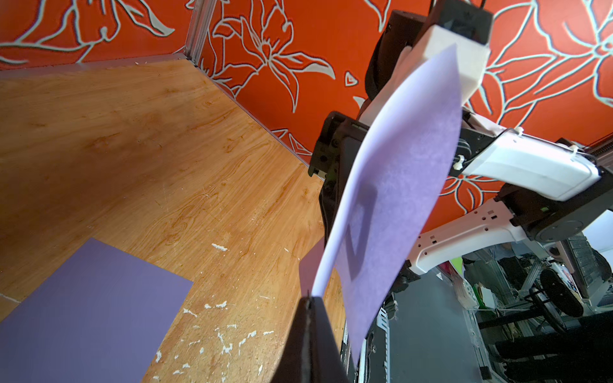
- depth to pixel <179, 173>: 42.8cm.
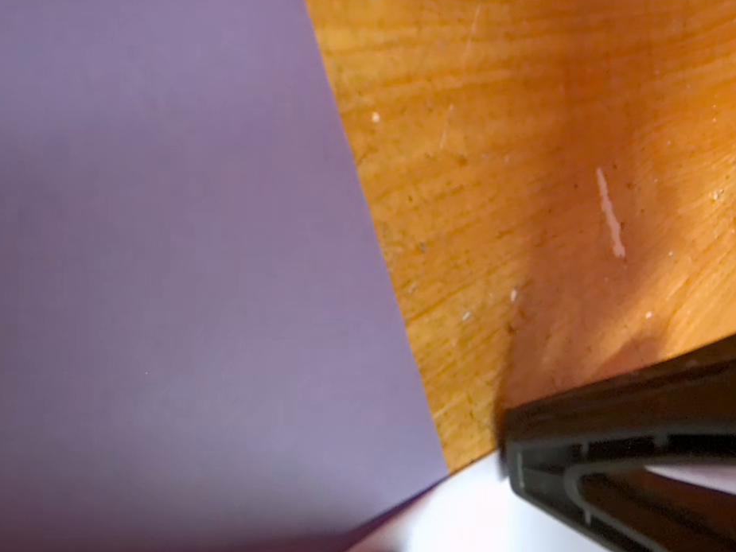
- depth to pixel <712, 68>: 20.1cm.
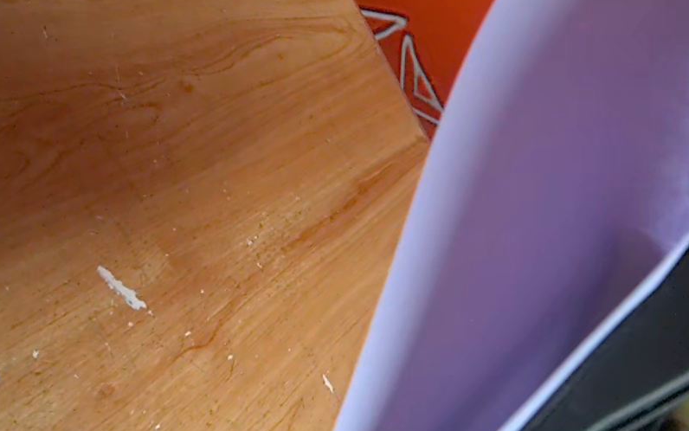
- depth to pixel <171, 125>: 34.7cm.
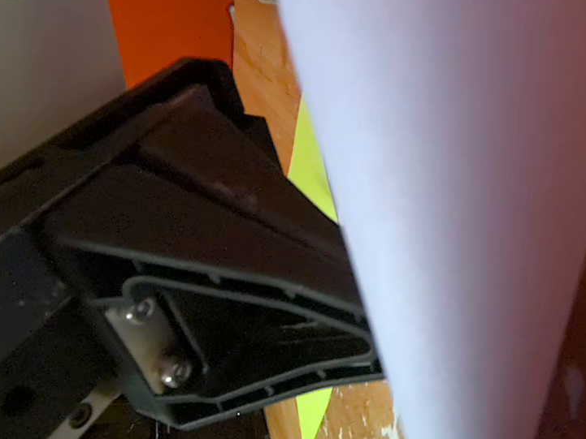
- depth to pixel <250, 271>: 12.0cm.
